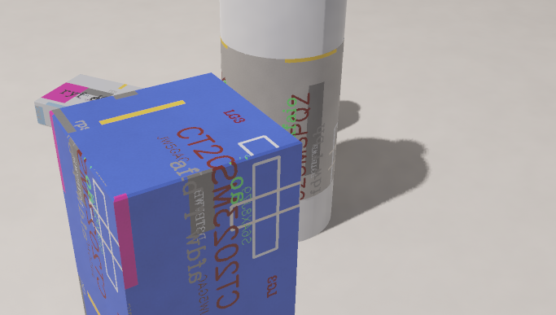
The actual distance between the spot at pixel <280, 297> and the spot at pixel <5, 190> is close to 37.3cm.
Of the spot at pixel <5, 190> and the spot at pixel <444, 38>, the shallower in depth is the spot at pixel <5, 190>.
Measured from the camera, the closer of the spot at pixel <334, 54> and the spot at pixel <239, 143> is the spot at pixel <239, 143>.
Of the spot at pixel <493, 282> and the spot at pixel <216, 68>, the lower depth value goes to the spot at pixel <493, 282>.
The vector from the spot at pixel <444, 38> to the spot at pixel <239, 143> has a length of 70.7cm.
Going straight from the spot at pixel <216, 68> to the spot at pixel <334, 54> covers 36.1cm.
